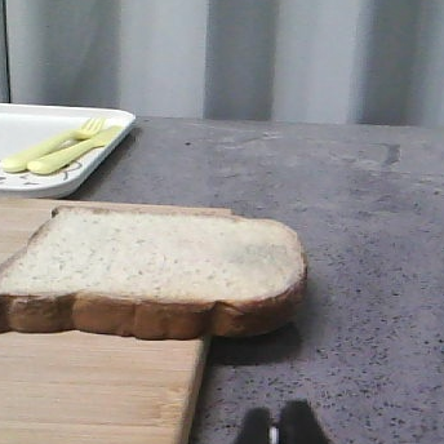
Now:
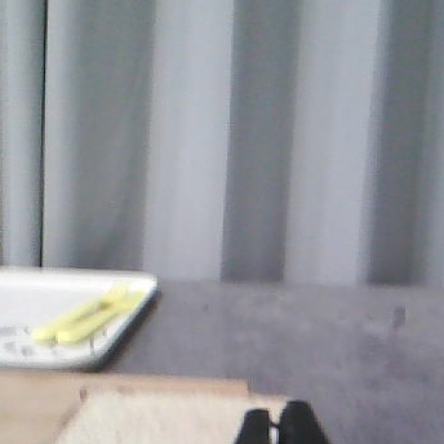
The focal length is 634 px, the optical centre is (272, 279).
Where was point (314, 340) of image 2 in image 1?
[302, 174]
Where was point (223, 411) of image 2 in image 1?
[205, 229]
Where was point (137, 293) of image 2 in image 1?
[113, 129]
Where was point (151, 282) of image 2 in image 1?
[128, 119]
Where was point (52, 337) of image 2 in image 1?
[23, 166]
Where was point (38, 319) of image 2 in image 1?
[7, 150]
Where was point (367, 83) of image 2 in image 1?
out of view
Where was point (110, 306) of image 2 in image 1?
[84, 140]
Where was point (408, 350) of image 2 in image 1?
[400, 184]
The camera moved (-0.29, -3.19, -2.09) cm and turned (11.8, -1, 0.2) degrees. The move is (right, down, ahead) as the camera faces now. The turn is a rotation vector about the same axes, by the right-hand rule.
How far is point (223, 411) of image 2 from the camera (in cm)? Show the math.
In image 1: (205, 229)
Lens distortion: small
Without the rotation = (205, 229) rotated by (-11.8, 1, -0.2) degrees = (216, 360)
Shift in y = 360 − 411 = -51 px
Pixels from centre = 360 − 279 = 81 px
Depth = (focal length × move down − pixels from centre × move ahead) ÷ shift = (634 × (-3.19) − 81 × (-2.09)) ÷ (-51) = (-2022.46 − (-169.29)) ÷ (-51) = -1853.17 ÷ (-51) = 36.3 cm
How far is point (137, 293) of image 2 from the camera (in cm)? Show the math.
In image 1: (113, 129)
Lens distortion: small
Without the rotation = (113, 129) rotated by (-11.8, 1, -0.2) degrees = (128, 263)
Shift in y = 263 − 293 = -30 px
Pixels from centre = 263 − 279 = -16 px
Depth = (focal length × move down − pixels from centre × move ahead) ÷ shift = (634 × (-3.19) − (-16) × (-2.09)) ÷ (-30) = (-2022.46 − 33.44) ÷ (-30) = -2055.9 ÷ (-30) = 68.5 cm
